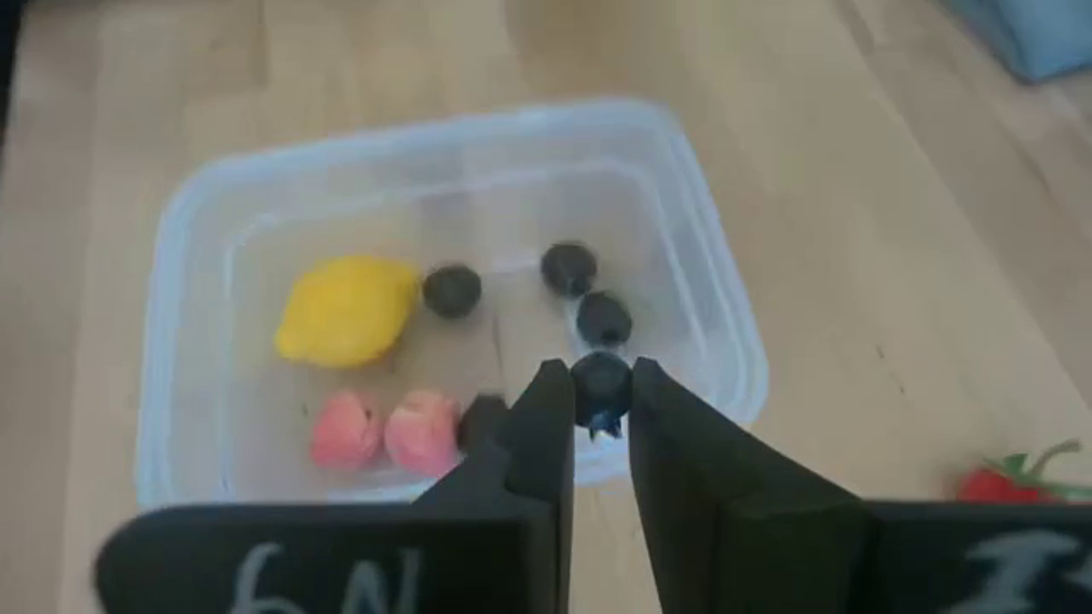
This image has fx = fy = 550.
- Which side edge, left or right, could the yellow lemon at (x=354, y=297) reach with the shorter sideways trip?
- left
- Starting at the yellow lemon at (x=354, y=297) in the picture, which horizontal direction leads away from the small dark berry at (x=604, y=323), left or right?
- left
